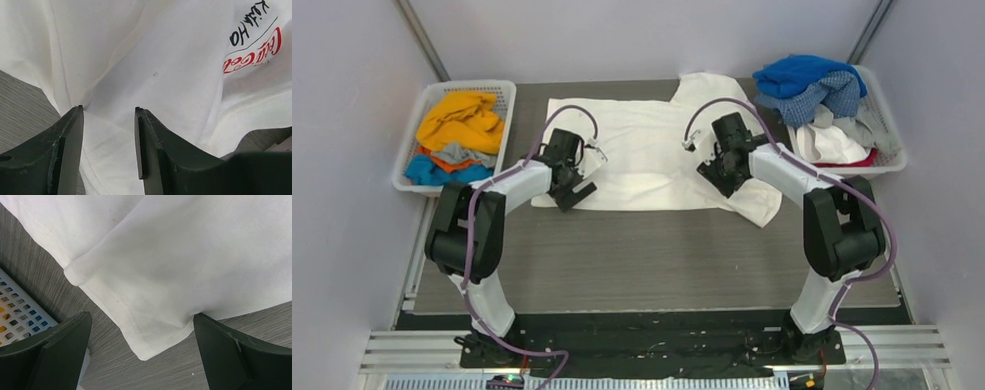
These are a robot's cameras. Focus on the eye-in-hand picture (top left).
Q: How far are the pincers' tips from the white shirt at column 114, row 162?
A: Approximately 5.7 cm.
